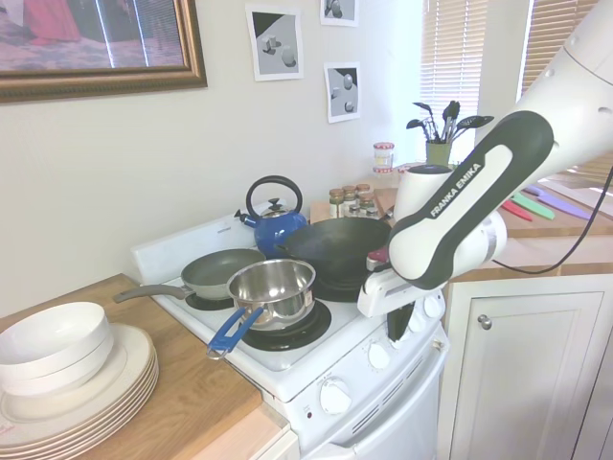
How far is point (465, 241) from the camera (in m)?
0.484
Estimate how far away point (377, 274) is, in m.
0.623
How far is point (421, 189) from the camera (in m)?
0.561
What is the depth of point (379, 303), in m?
0.635
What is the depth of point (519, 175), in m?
0.377
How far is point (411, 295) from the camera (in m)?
0.677
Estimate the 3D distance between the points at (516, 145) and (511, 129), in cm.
1.7
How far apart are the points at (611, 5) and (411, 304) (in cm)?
51.0
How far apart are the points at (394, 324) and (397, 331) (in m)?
0.016
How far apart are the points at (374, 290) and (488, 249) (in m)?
0.188
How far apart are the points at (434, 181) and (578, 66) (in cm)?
23.0
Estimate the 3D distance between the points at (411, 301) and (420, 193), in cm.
23.3
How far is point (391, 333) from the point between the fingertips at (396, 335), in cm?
1.4
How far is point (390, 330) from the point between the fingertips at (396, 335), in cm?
1.9
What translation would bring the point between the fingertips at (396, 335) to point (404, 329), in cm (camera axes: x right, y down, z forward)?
1.3, -1.7, -1.5
